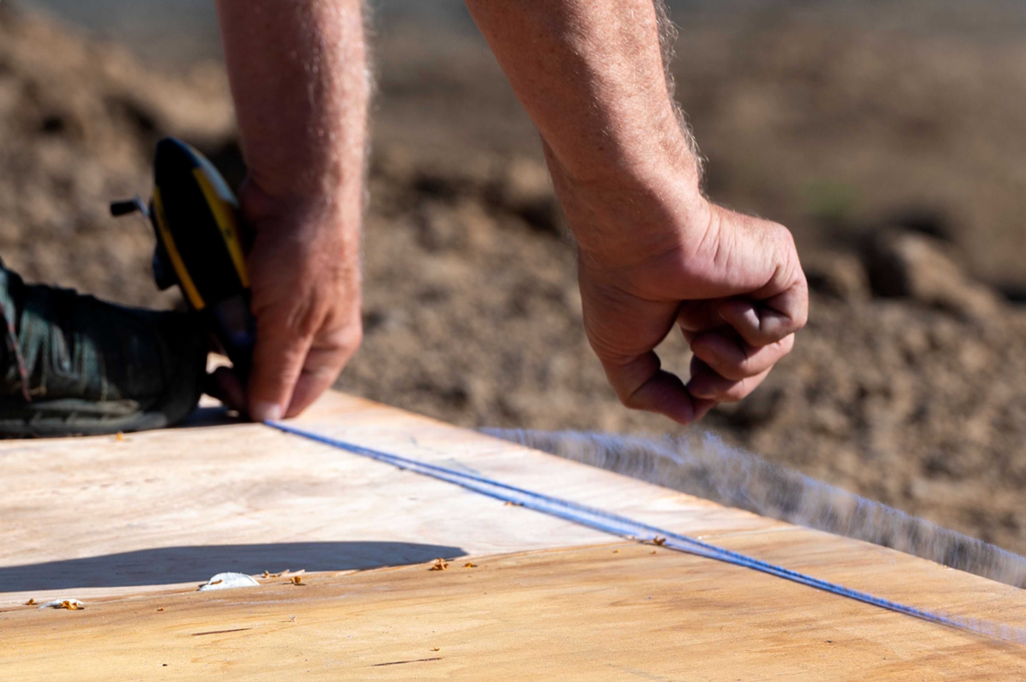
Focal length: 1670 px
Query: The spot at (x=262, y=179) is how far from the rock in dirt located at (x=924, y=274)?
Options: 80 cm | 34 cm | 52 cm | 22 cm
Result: 80 cm
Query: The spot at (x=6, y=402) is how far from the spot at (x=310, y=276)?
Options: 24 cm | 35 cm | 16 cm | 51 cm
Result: 16 cm
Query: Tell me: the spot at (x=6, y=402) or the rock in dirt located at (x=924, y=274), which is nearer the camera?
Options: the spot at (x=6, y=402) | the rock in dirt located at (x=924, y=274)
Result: the spot at (x=6, y=402)
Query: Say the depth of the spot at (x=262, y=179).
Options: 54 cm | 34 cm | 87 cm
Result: 87 cm
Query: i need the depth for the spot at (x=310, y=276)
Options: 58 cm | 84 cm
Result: 84 cm
